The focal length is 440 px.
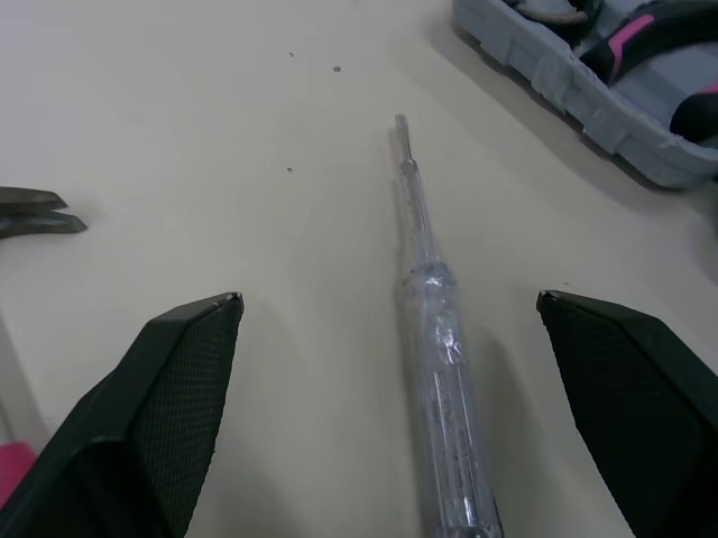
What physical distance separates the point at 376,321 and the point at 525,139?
0.09 metres

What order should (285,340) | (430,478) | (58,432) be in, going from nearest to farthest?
1. (58,432)
2. (430,478)
3. (285,340)

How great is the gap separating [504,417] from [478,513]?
0.03m

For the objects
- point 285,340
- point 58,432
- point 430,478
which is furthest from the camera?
point 285,340

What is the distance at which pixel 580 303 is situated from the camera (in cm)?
8.7

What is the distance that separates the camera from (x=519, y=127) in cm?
15.6

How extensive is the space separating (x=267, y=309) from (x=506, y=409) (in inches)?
2.64

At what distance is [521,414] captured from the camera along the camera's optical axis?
10.7cm

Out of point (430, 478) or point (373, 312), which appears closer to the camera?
point (430, 478)

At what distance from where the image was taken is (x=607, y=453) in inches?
2.90

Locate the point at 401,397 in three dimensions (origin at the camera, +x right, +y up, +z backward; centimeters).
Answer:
(1.2, -3.2, -11.1)

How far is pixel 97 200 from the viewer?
0.13 m

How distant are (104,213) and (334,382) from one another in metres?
0.09

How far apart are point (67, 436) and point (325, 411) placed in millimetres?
63

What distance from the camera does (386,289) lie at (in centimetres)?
12.6

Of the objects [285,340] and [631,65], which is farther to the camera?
[631,65]

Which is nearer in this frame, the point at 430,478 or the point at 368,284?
the point at 430,478

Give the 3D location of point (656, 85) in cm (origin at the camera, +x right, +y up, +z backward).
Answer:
(10.2, 6.2, -14.5)

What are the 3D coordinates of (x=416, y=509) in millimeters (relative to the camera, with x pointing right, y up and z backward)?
(14, -54, -98)

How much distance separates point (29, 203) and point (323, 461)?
10.6 centimetres

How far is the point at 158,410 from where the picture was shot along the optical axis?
0.201ft

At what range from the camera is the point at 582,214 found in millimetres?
139

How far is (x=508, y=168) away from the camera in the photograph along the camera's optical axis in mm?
148
